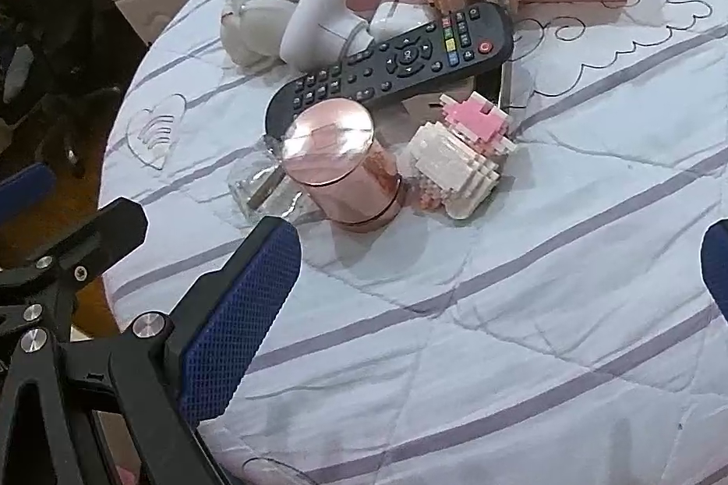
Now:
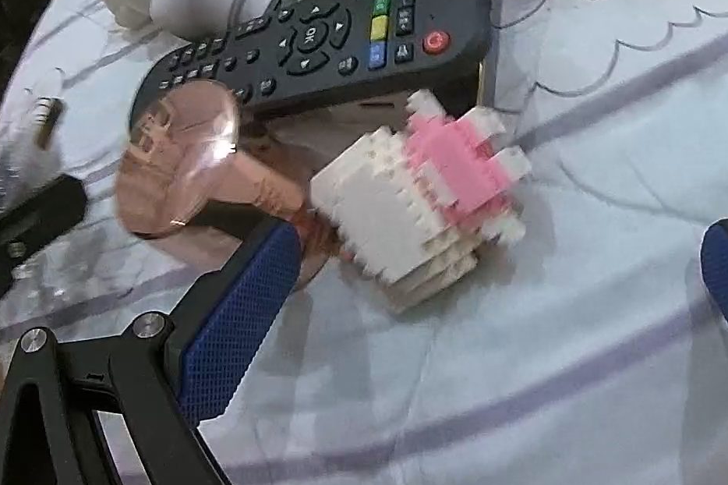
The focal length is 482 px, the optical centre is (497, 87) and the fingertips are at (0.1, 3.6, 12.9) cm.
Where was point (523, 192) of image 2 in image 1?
[526, 148]
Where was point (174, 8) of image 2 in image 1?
[300, 51]
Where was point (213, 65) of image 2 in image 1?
[337, 81]
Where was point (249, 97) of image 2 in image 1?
[373, 94]
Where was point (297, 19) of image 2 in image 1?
[393, 47]
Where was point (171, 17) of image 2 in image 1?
[297, 56]
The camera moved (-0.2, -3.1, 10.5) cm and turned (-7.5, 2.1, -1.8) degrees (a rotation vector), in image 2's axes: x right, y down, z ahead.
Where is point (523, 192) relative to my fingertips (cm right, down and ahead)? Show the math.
Same point in image 1: (526, 148)
Lens distortion: small
Corrected for the turn = (526, 148) rotated by (7.5, -2.1, 1.8) degrees = (507, 85)
Disparity in y = 85 - 192 = -107 px
Pixels from centre = 85 - 87 = -2 px
Depth = (focal length × move down - pixels from centre × move ahead) / disparity = (482 × (-3.1) - (-2) × 10.5) / (-107) = (-1494.2 - (-21)) / (-107) = -1473.2 / (-107) = 13.8 cm
Right of the camera = (x - centre x) × depth / focal length = (523 - 497) × 13.8 / 482 = 0.7 cm
Down from the camera = (y - centre y) × depth / focal length = (192 - 87) × 13.8 / 482 = 3.0 cm
From the fingertips = (right, down, depth) - fingertips = (0.7, 3.0, 13.8) - (0.1, 3.6, 12.9) = (0.6, -0.6, 0.9) cm
Between the fingers? maybe
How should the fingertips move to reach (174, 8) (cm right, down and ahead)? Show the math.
Same point in image 1: (300, 51)
Lens distortion: too large to triangulate
Depth ≈ 15.1 cm
Right of the camera ≈ -12.3 cm
Down from the camera ≈ -3.0 cm
From the fingertips = (right, down, depth) - fingertips = (-12.3, -3.0, 15.1) - (0.1, 3.6, 12.9) = (-12.4, -6.6, 2.2) cm
Between the fingers? no
